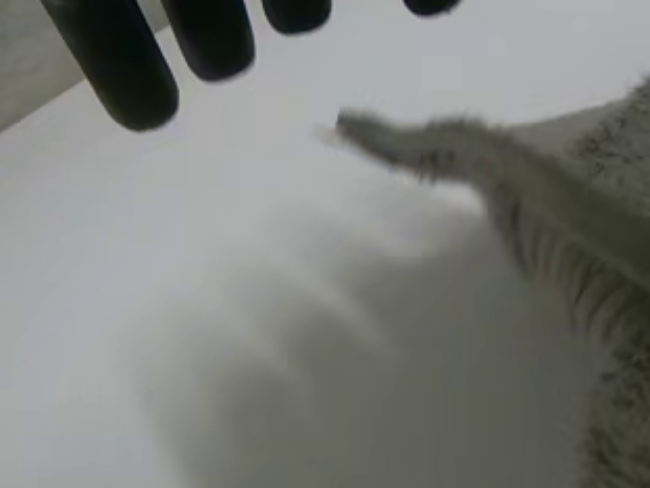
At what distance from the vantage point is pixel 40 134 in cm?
53.7

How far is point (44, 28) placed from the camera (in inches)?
22.87

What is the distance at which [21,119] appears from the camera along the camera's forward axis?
0.59 metres

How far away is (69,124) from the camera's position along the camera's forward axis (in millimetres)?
531

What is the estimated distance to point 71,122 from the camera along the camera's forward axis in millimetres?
532
